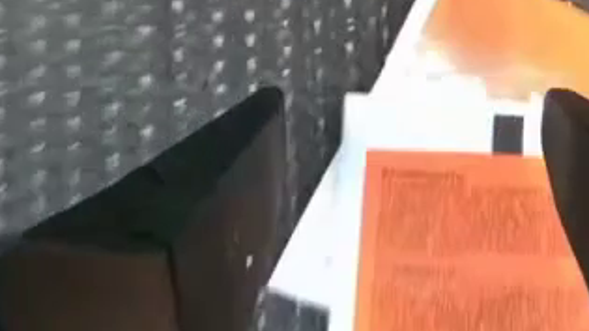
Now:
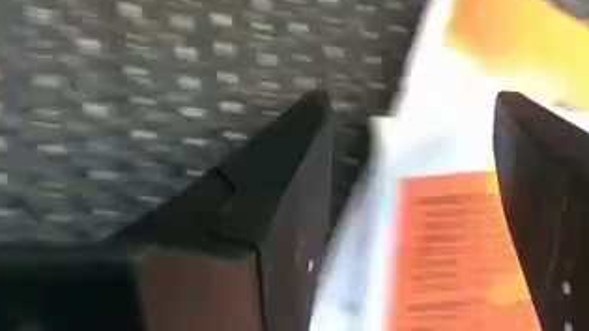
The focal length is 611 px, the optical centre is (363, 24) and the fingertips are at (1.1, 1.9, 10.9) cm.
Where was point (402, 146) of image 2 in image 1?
[375, 123]
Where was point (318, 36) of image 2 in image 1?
[332, 31]
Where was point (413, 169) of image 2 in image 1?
[387, 143]
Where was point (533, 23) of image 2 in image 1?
[530, 15]
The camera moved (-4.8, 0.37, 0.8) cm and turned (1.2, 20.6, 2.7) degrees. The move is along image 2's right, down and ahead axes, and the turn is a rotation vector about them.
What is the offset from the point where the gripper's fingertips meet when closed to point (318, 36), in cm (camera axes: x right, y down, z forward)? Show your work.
Match in image 1: (332, 31)
Lens distortion: small
Corrected for the turn = (332, 31) rotated by (-1.2, -20.6, -2.7) degrees = (98, 52)
Disparity in x = 98 − 318 = -220 px
Pixels from centre = 98 − 363 = -265 px
Depth = (focal length × move right − pixels from centre × move ahead) ÷ disparity = (611 × (-4.8) − (-265) × 0.8) ÷ (-220) = (-2932.8 − (-212)) ÷ (-220) = -2720.8 ÷ (-220) = 12.4 cm
Right of the camera = (x − centre x) × depth ÷ focal length = (318 − 363) × 12.4 ÷ 611 = -0.9 cm
Down from the camera = (y − centre y) × depth ÷ focal length = (36 − 24) × 12.4 ÷ 611 = 0.2 cm
From the fingertips = (right, down, depth) − fingertips = (-0.9, 0.2, 12.4) − (1.1, 1.9, 10.9) = (-2.0, -1.7, 1.5) cm
Is that point where the fingertips would close? no
